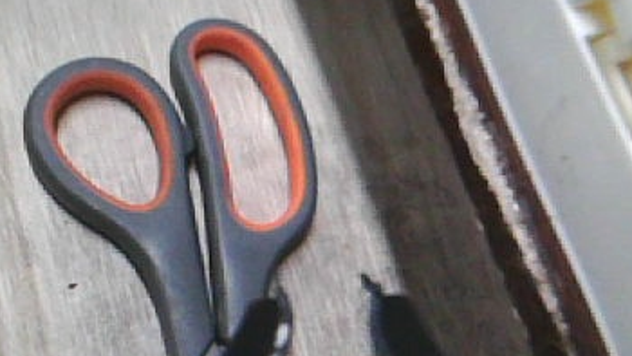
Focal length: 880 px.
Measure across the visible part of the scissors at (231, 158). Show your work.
Real size ≈ 6.7 cm
Edge pixels: (108, 240), (301, 113)
Size in the image = √((301 − 108)² + (240 − 113)²) = 231 px
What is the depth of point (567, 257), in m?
0.171
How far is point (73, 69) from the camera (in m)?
0.243
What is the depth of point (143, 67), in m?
0.259
